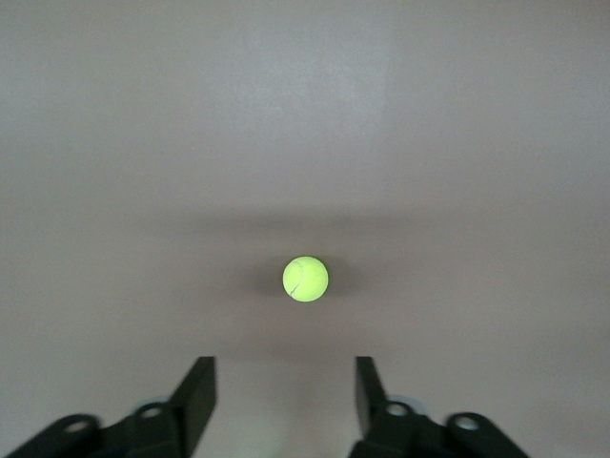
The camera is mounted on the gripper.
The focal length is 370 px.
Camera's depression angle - 77°
